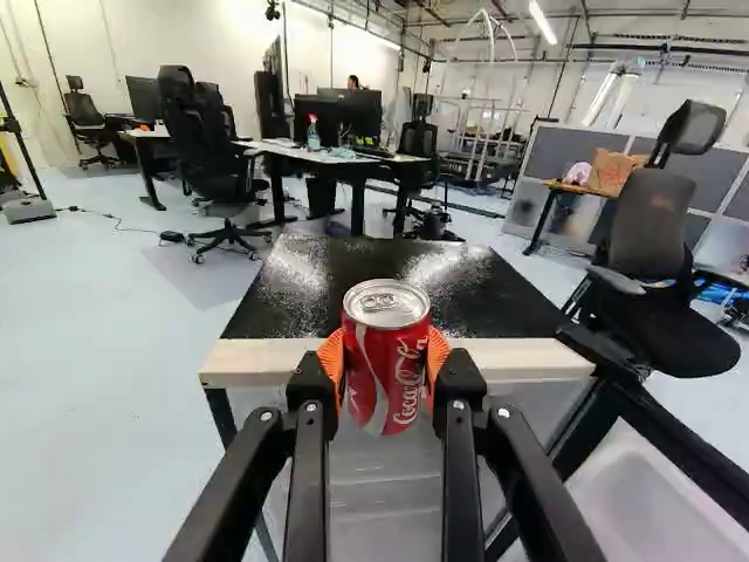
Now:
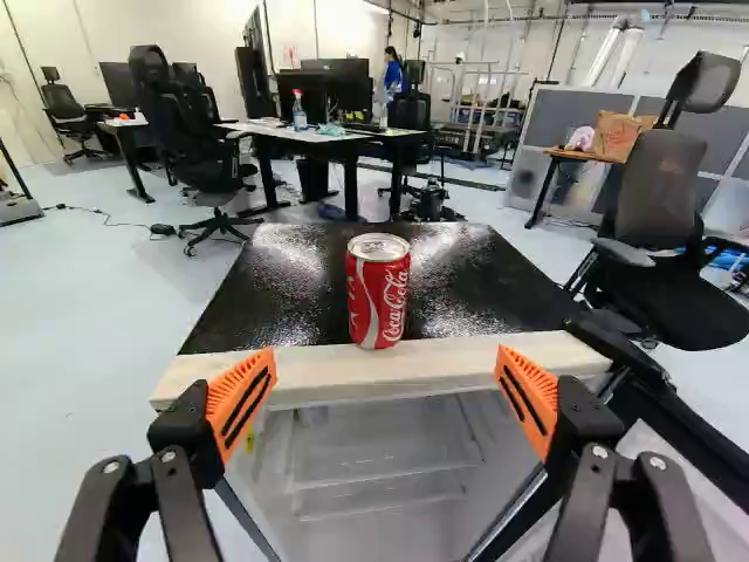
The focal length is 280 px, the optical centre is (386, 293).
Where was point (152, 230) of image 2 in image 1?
[162, 236]
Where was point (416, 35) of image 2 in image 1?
[425, 71]
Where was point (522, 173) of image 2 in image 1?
[522, 203]
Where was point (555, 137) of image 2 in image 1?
[553, 171]
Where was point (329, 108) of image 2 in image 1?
[341, 133]
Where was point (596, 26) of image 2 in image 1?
[595, 70]
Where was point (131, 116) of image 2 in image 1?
[151, 128]
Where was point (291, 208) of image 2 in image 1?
[298, 223]
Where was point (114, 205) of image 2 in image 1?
[125, 211]
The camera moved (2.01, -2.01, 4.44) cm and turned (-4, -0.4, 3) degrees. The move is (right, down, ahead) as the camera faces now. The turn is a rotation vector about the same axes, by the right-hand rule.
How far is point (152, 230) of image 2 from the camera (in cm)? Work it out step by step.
Match in image 1: (162, 236)
Lens distortion: small
Corrected for the turn = (162, 236) rotated by (4, 0.4, -3) degrees = (159, 228)
Parallax in x = 159 − 152 = 7 px, too small to triangulate
Estimated depth ≈ 224.9 cm
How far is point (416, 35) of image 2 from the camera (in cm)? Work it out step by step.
Match in image 1: (425, 71)
Lens distortion: small
Corrected for the turn = (425, 71) rotated by (4, 0.4, -3) degrees = (417, 35)
Parallax in x = 417 − 416 = 1 px, too small to triangulate
Estimated depth ≈ 572.4 cm
